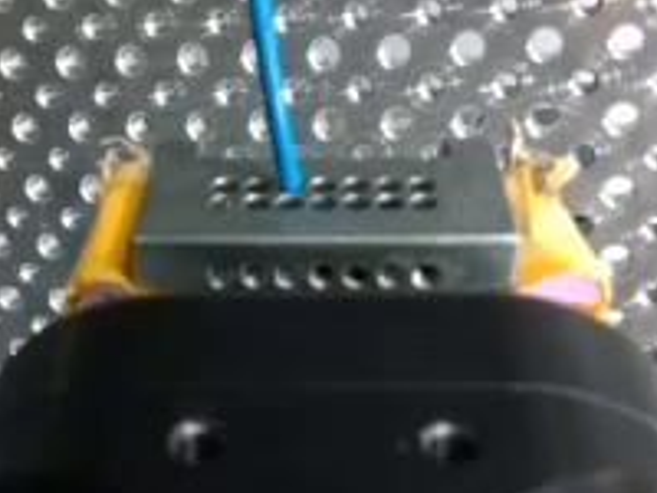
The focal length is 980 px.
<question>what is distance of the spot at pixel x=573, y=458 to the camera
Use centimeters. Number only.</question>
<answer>7.7</answer>
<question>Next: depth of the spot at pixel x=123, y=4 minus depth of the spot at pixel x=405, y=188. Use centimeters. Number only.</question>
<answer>16.4</answer>
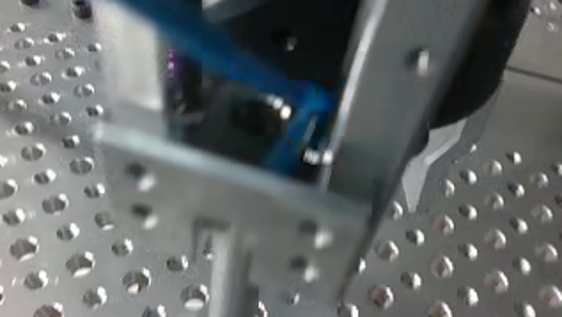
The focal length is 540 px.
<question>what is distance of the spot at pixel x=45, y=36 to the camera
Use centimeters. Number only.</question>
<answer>25.7</answer>
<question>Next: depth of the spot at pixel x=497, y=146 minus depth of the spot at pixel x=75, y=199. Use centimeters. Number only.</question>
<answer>5.1</answer>
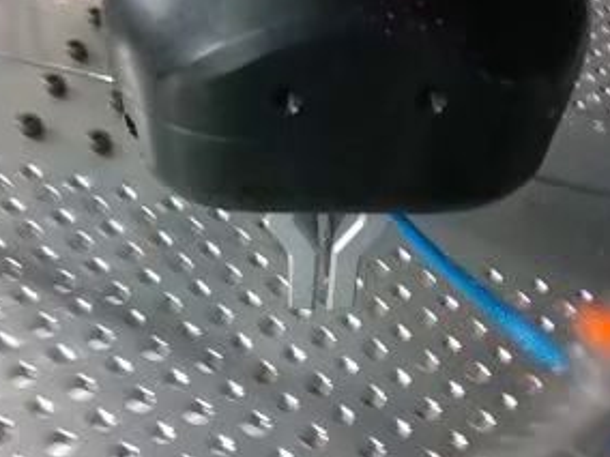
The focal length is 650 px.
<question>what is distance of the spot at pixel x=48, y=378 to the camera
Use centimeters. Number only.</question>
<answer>21.4</answer>
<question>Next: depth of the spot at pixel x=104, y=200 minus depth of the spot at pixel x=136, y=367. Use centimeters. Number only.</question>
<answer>4.6</answer>
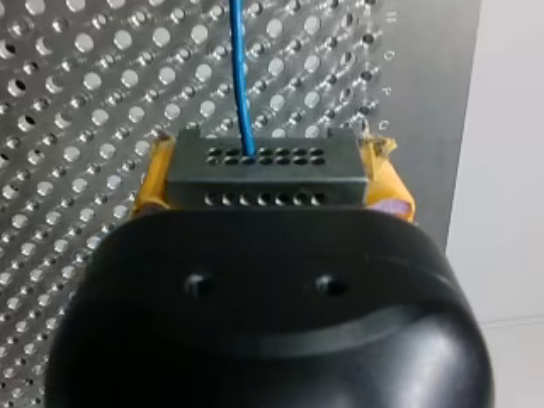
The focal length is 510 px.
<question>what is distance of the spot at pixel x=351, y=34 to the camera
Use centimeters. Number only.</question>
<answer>28.0</answer>
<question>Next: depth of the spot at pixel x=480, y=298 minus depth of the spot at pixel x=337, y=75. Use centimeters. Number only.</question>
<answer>99.4</answer>
